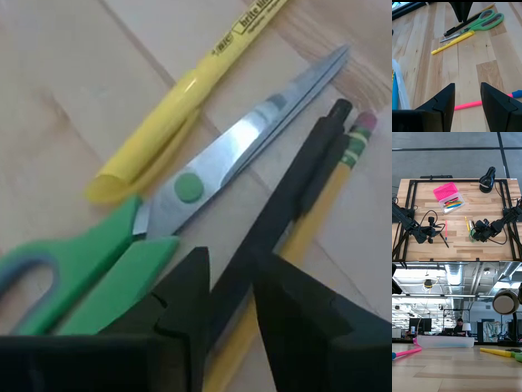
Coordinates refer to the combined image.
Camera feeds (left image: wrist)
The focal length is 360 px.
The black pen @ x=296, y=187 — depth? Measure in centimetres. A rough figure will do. The camera is 12 cm from the black pen @ x=296, y=187.
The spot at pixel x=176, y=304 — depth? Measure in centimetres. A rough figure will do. The camera is 7 cm from the spot at pixel x=176, y=304.
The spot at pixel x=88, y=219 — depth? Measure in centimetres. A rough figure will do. The camera is 14 cm from the spot at pixel x=88, y=219.
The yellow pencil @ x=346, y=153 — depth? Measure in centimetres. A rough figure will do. The camera is 13 cm from the yellow pencil @ x=346, y=153.
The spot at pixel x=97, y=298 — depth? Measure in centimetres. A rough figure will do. The camera is 12 cm from the spot at pixel x=97, y=298.
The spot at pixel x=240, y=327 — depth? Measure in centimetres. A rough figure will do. The camera is 12 cm from the spot at pixel x=240, y=327.
